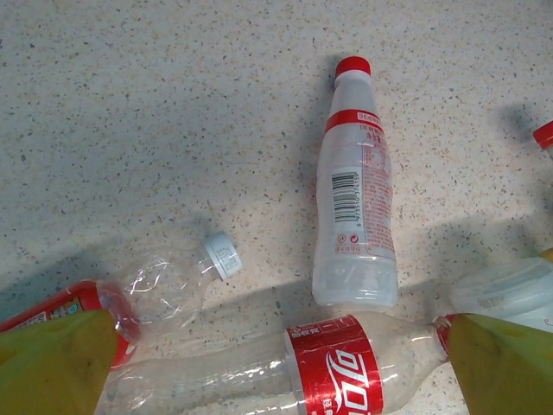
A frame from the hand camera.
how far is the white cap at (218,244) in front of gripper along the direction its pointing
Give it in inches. 4.6 inches more.
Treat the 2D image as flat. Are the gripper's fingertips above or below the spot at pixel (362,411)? The gripper's fingertips appear above the spot at pixel (362,411) in the 2D image.
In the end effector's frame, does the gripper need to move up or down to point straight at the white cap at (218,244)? It's down.
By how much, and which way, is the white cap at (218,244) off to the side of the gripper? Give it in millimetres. About 41 millimetres to the left.
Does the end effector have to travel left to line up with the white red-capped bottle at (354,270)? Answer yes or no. no
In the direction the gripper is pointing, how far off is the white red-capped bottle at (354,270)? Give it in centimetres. 9.8 centimetres or so.
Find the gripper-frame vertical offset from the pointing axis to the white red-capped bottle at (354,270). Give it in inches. Shift 2.1 inches down.
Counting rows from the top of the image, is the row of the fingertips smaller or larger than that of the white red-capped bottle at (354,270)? The row number is larger for the fingertips.
